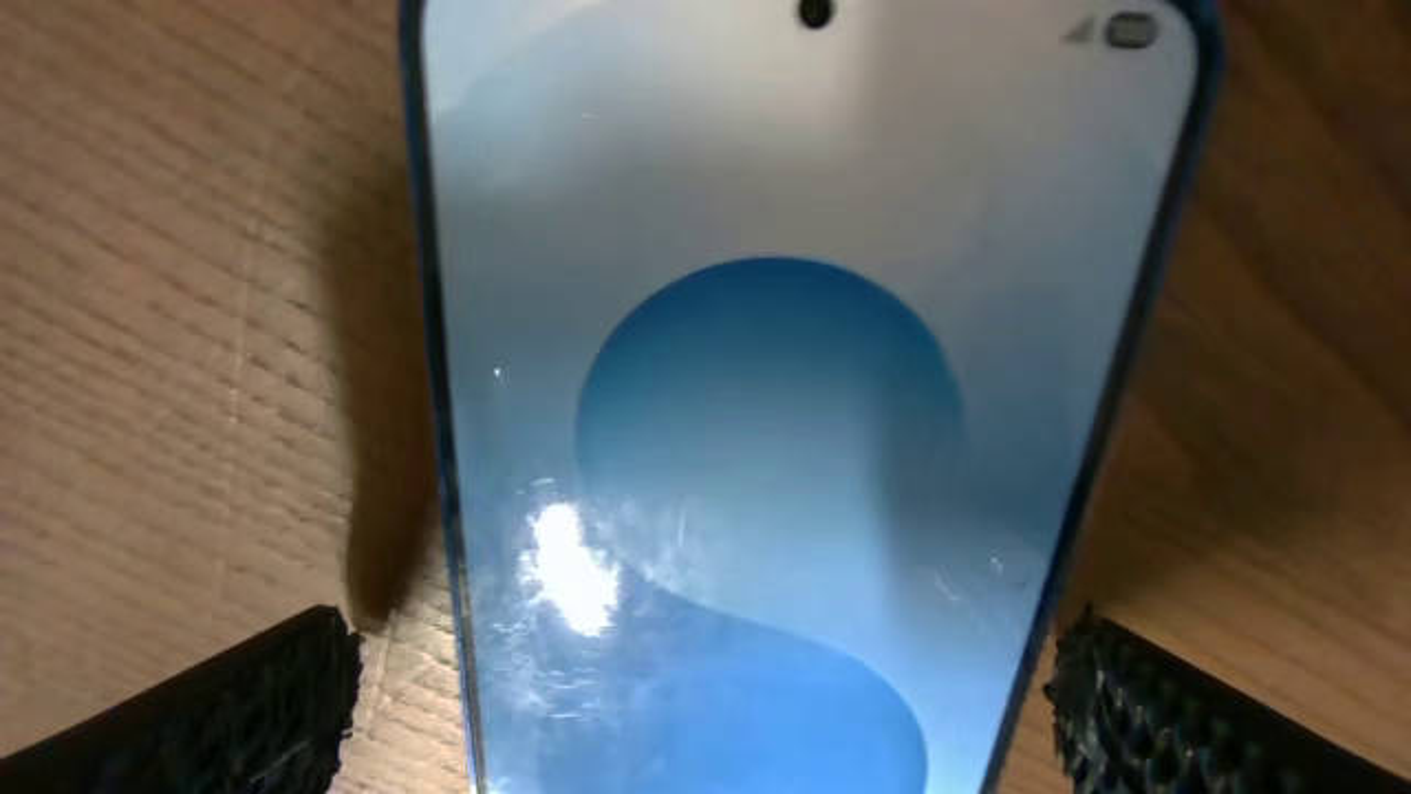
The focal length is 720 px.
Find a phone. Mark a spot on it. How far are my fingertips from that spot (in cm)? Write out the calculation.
Where the fingertips would meet: at (703, 651), depth ≈ 9.5 cm
Phone: at (796, 212), depth ≈ 7.0 cm
Ahead = object depth − fingertip depth = 7.0 − 9.5 = -2.5 cm
Right of the fingertips ≈ 0.9 cm
Down from the fingertips ≈ -5.2 cm
Total distance = √(ahead² + right² + down²) = √((-2.5)² + 0.9² + (-5.2)²) = 5.8 cm
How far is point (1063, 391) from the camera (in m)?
0.08
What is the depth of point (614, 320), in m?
0.07
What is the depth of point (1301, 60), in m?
0.07
